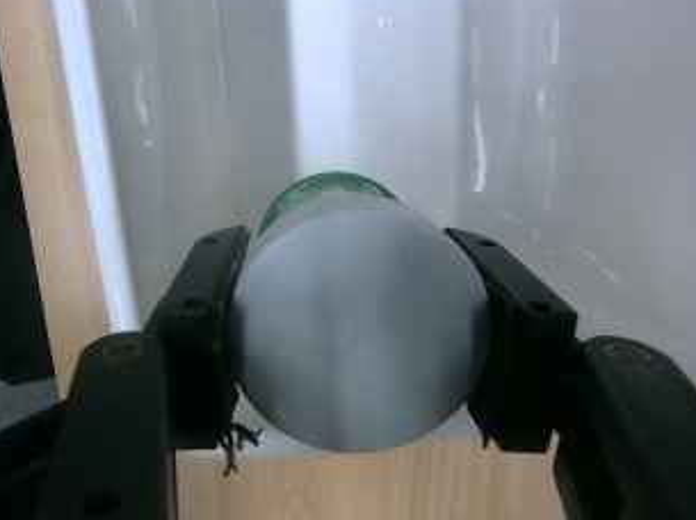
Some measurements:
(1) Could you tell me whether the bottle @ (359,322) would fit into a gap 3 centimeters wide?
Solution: No
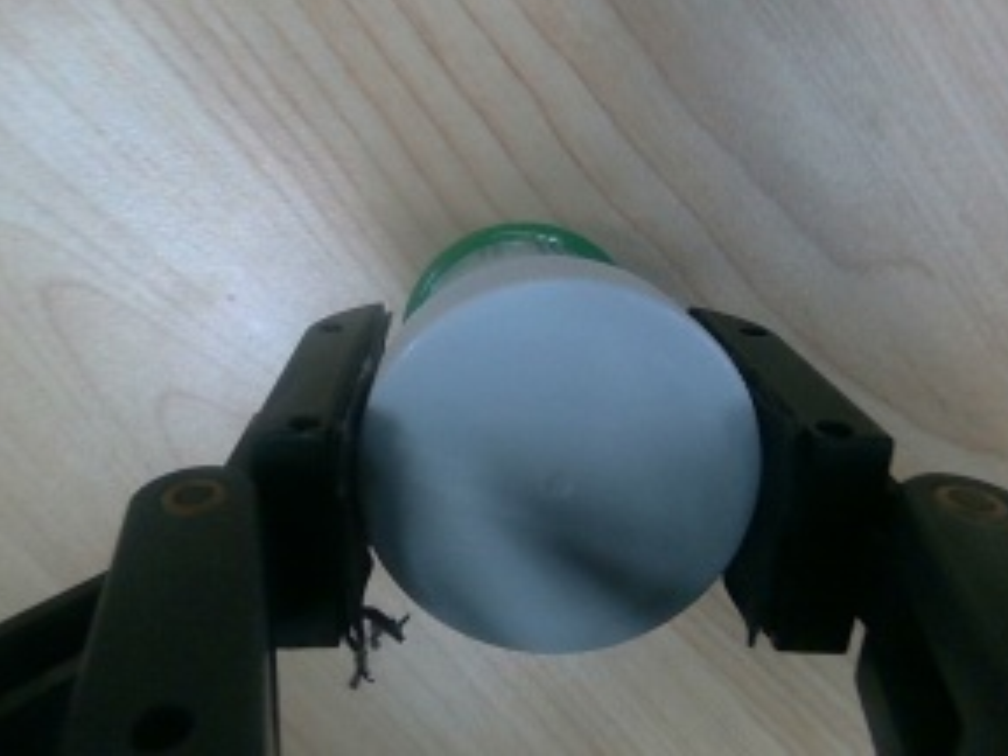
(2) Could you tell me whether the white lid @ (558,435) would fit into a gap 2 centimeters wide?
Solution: No
